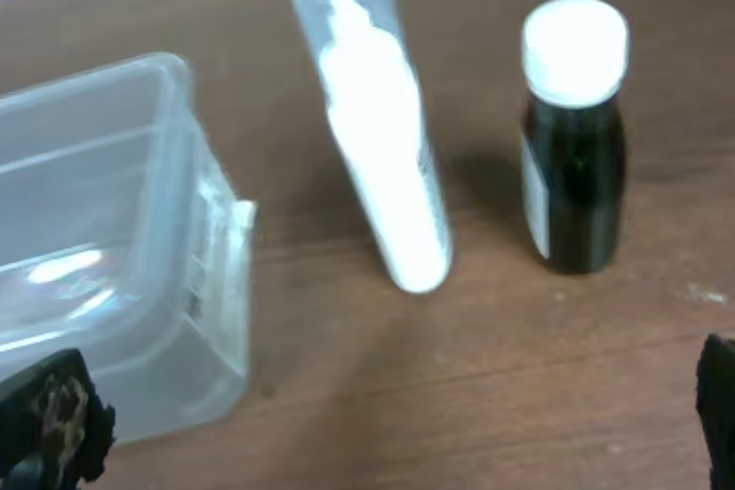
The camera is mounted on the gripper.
Question: Exchanging the white cap at x=575, y=27 with the white bottle at x=386, y=188, does the white bottle at x=386, y=188 travel toward the image's right or left side?
Answer: Right

Question: If the white bottle at x=386, y=188 were moved to the other side of the white cap at x=575, y=27, which way would it travel in the picture, left or right?
Answer: Right

